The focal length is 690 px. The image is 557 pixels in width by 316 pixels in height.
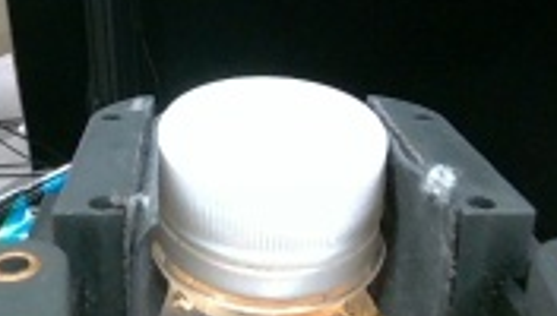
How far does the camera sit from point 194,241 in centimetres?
8.7

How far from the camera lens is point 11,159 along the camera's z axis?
1948 mm

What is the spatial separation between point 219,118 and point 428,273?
0.112ft

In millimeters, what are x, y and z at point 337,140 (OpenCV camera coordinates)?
(7, -2, 93)

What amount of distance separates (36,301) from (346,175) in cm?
4.1

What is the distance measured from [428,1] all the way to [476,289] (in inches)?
41.89

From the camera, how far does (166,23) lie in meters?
1.382

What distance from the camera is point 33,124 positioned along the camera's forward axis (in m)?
1.472

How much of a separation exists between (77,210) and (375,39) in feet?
3.679

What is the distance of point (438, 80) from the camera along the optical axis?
1.140m

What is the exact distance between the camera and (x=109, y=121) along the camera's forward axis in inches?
3.87

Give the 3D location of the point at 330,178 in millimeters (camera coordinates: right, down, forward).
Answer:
(6, 2, 86)

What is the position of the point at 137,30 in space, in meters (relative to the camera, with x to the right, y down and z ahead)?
(-0.299, -0.270, 1.412)

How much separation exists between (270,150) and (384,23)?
109.0cm

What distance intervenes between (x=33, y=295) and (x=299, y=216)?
0.034 meters

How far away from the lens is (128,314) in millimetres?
79

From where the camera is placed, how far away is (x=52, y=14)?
1.365m

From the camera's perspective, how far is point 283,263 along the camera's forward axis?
86 millimetres
